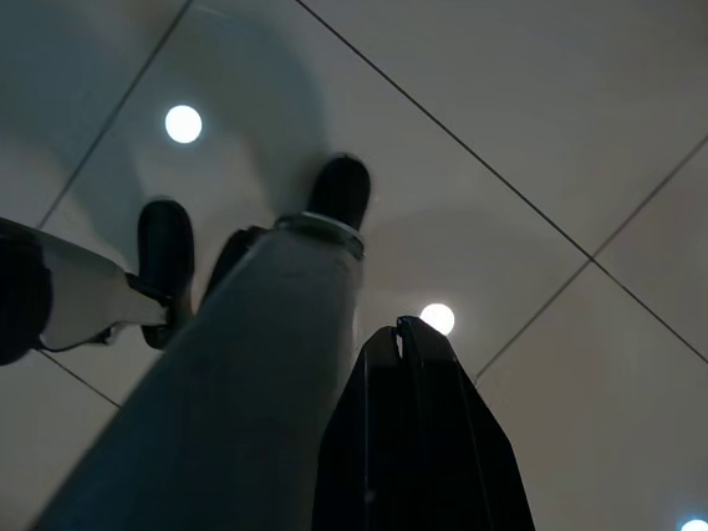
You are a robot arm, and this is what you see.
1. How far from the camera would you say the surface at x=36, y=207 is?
24 inches.
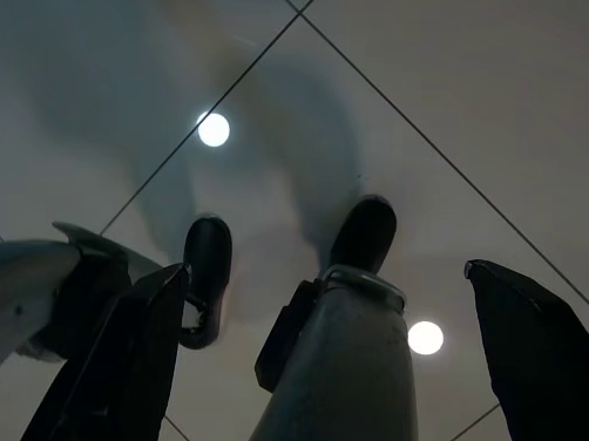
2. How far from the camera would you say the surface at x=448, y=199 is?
24 inches.
